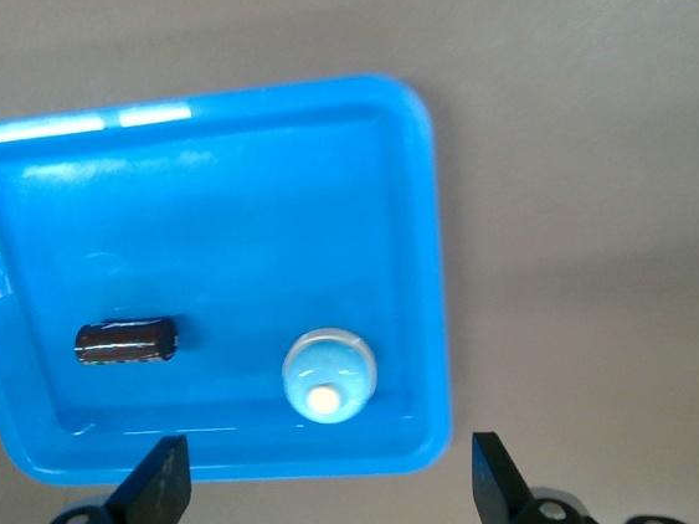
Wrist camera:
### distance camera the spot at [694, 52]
10.7 inches.

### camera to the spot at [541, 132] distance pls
11.5 inches.

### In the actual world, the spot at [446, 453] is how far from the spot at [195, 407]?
7.6 inches.

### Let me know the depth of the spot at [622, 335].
12.6 inches.

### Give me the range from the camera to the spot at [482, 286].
12.6 inches.

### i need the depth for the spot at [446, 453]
14.2 inches.

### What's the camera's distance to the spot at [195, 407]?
14.5 inches.

